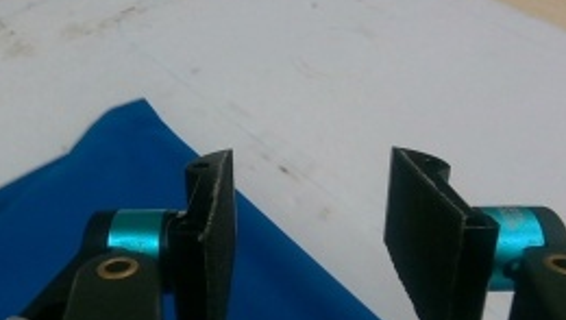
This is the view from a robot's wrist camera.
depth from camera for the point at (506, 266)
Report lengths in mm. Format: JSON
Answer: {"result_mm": 80}
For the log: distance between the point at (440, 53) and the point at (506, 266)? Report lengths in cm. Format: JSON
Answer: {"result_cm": 24}
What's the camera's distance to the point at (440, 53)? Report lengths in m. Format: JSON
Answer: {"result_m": 0.30}
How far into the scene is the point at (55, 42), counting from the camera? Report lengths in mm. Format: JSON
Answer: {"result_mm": 308}
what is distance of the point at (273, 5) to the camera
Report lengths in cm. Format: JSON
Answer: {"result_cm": 33}
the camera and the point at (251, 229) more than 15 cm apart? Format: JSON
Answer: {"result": true}
